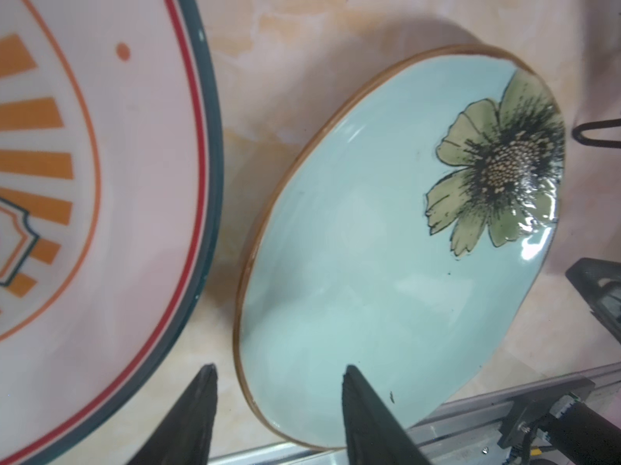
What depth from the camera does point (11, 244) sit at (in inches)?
2.63

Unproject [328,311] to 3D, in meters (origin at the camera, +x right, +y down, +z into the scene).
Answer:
(0.008, 0.037, 0.131)

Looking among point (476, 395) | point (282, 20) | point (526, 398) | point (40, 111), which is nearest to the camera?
point (40, 111)

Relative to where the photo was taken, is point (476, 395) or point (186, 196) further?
point (476, 395)

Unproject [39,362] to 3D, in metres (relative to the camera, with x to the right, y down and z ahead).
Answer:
(-0.092, 0.042, 0.077)

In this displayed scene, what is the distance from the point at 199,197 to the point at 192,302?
0.033m

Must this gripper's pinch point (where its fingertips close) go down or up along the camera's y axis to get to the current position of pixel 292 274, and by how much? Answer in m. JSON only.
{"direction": "up", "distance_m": 0.033}

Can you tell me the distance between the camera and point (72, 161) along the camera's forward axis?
67 millimetres

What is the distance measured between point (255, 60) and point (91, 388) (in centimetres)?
12.0

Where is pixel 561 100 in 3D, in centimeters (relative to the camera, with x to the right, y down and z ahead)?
(14.8, -7.4, 17.6)

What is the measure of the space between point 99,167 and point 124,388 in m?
0.070

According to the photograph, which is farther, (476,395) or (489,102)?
(476,395)

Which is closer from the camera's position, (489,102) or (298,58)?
(298,58)

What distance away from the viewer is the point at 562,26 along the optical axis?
155 millimetres

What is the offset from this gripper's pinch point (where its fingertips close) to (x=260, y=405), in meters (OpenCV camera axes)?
(-0.010, 0.021, 0.019)

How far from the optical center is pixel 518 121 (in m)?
0.133

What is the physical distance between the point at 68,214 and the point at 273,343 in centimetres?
8.9

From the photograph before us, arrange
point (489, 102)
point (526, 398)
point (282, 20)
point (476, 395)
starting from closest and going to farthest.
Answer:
point (282, 20)
point (489, 102)
point (476, 395)
point (526, 398)

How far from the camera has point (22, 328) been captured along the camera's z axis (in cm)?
7.4

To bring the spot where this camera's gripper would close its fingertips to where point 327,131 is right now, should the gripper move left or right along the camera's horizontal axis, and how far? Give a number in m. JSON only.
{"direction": "right", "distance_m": 0.017}

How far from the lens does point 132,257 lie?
7.8 centimetres

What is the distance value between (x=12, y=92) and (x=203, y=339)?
0.334 feet

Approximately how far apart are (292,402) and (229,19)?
0.493 ft

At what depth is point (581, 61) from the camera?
172mm

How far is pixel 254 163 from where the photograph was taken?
0.323 feet

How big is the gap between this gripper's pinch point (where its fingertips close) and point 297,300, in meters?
0.032

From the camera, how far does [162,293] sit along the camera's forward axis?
0.081m
